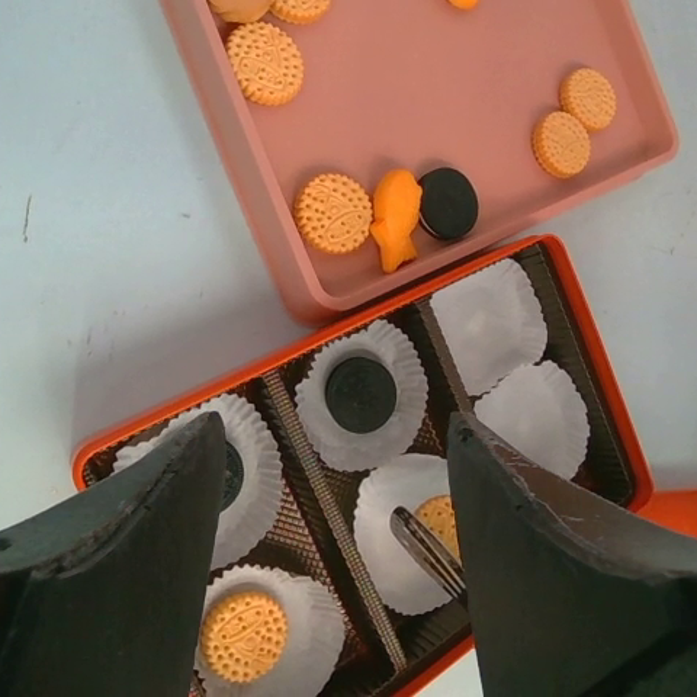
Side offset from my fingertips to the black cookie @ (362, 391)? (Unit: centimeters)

1.5 cm right

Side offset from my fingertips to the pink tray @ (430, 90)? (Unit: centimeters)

6.3 cm right

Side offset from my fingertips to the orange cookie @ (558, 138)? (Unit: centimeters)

15.8 cm right

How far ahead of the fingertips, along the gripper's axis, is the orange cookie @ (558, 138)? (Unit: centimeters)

32.0 cm

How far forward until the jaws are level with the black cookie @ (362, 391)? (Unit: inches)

5.7 in

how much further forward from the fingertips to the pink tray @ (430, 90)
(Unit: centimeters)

32.2 cm

